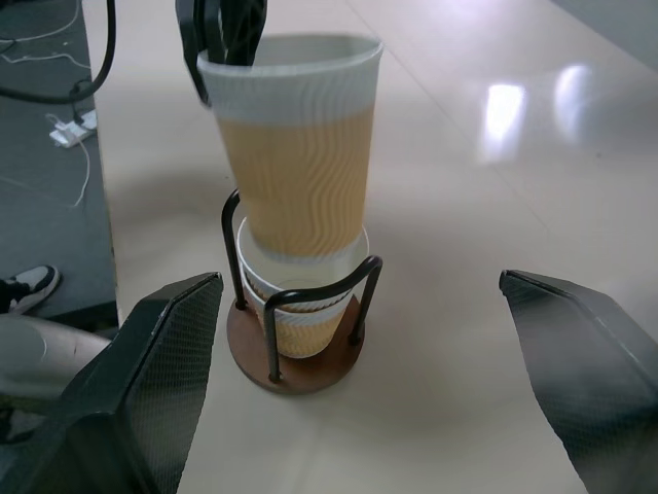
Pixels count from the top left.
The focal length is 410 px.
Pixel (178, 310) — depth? 7.6 cm
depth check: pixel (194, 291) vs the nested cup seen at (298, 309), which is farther the nested cup seen at (298, 309)
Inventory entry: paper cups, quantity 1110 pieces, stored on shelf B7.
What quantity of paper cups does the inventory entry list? 1110 pieces
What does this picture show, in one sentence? A paper cup with a tan band is held above other paper cups in a holder with dark metal rails and a brown round base, on a pale tabletop.
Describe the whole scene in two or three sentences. A white and tan paper cup is gripped at its rim by something black, just above similar cups standing in a holder with a round brown base and dark curved rails. The holder sits on a shiny pale table, with two dark gripper fingers reaching in from the lower left and right. At the left edge, a grey floor is visible with cables, a white power strip and someone's shoe.
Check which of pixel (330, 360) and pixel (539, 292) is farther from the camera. pixel (330, 360)
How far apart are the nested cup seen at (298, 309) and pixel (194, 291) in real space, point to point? 13.6 cm
